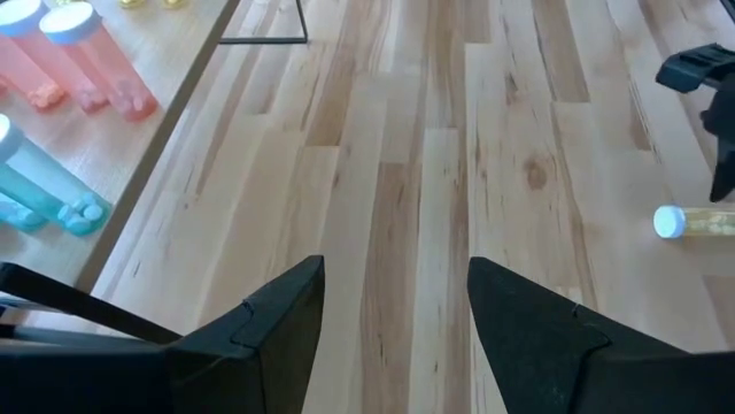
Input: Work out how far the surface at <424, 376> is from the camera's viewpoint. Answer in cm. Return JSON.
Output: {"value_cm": 27.3}
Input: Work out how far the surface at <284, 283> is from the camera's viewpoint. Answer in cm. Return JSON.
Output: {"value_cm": 8.4}
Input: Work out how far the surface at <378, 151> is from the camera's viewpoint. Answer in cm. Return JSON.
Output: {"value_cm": 38.5}
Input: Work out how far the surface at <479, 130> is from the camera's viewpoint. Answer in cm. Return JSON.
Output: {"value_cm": 38.8}
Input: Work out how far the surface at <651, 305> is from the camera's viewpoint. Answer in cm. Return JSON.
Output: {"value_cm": 28.5}
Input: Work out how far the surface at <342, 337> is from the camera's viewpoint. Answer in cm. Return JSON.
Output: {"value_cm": 29.2}
